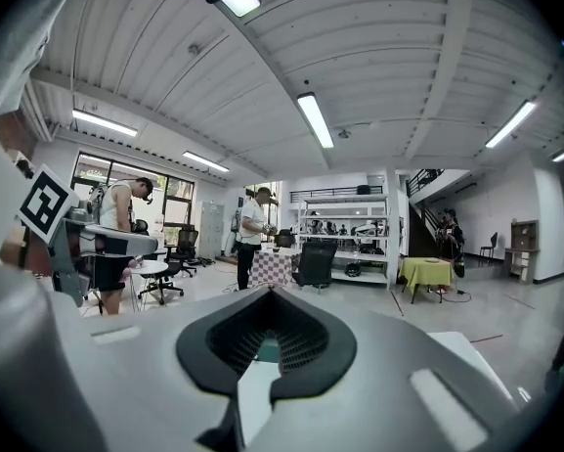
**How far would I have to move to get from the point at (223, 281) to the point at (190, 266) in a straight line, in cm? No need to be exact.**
About 136 centimeters

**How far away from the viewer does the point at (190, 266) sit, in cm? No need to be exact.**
About 347 centimeters

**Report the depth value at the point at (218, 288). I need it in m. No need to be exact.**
About 2.49 meters

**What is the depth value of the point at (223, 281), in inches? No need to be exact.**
About 113 inches

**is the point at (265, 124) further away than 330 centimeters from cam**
No

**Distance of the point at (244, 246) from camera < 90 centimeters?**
No

